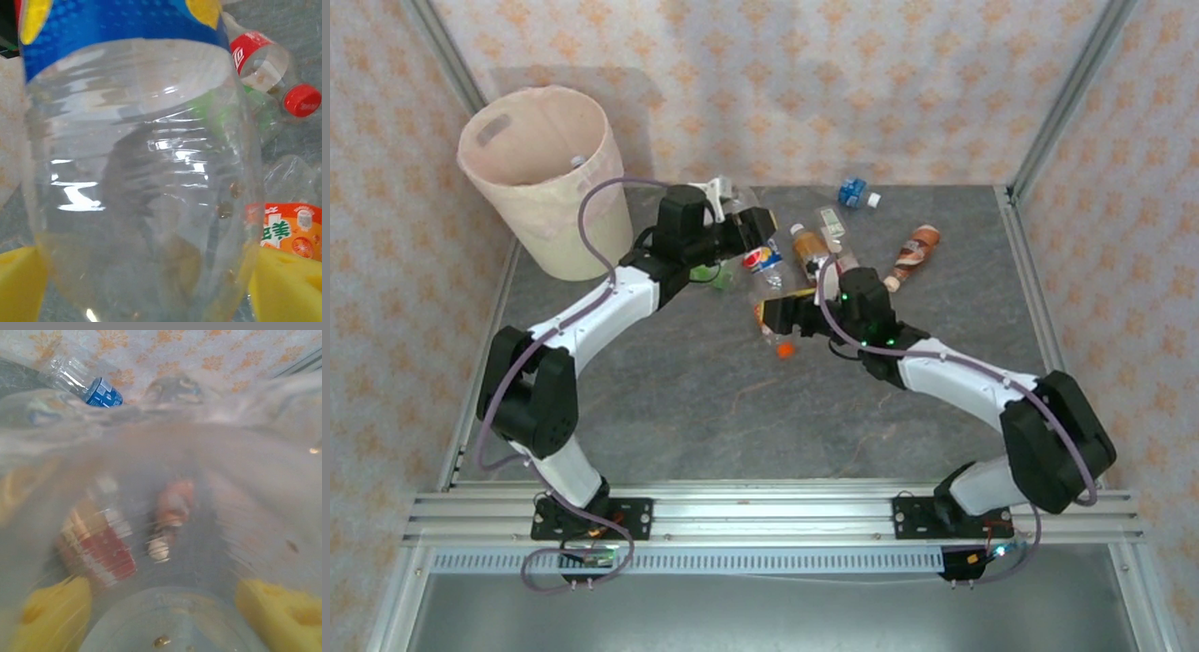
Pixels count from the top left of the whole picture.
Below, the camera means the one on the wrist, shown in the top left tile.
**Question:** The red-capped bottle @ [263, 66]: how do the jaws need to move on all three axes to get there? (Unit: centimeters) Leave out the unit. Positive means right and down and forward.
**Answer:** [+13.0, -3.8, +23.6]

**Question:** For the orange-label bottle @ [295, 226], what's the left/right correction for the gripper? (Unit: centimeters) Leave out the unit. Use signs: + is right.
**Answer:** +10.3

**Question:** What forward distance along the approach axis separates the fingertips from the orange-label bottle @ [295, 226]? (Unit: centimeters) Leave out the unit.
**Answer:** 7.3

